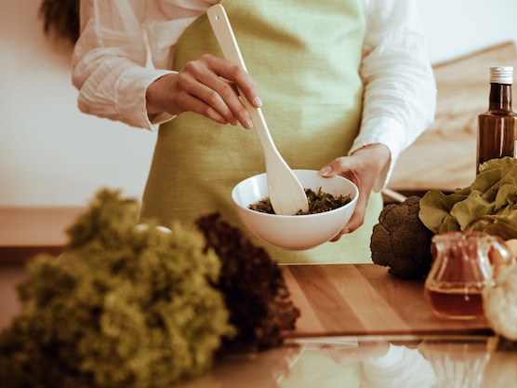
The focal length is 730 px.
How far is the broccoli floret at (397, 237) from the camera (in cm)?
105.5
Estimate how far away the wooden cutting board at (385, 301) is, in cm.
93.2
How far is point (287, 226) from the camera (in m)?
1.029
